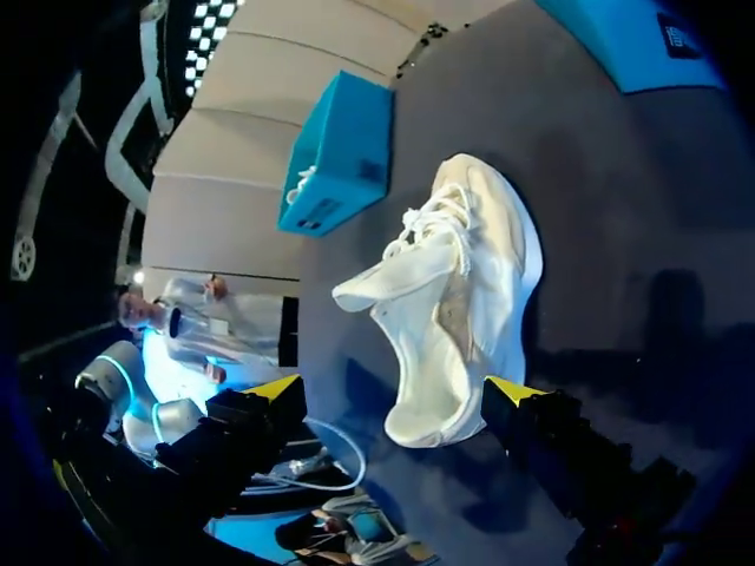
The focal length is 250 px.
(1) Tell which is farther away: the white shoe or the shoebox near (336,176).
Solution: the shoebox
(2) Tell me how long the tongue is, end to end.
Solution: 3.6 inches
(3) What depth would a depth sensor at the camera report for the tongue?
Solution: 6.2 inches
